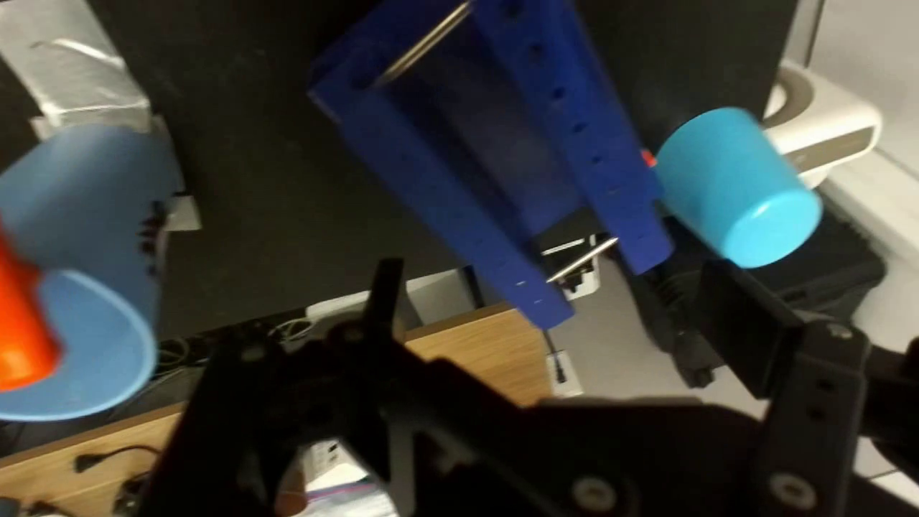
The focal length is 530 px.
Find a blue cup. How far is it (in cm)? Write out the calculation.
Pixel: (738, 198)
Edge pixels: (680, 126), (786, 255)
Span in the image = sqrt((786 - 680)**2 + (255 - 126)**2) = 167 px
Physical span ~ 10.2 cm
Distance = focal length * physical span / span in the image = 530 * 10.2 / 167 = 32.4 cm
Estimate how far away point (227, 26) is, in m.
0.252
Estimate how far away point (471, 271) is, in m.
1.334
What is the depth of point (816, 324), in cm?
11.8
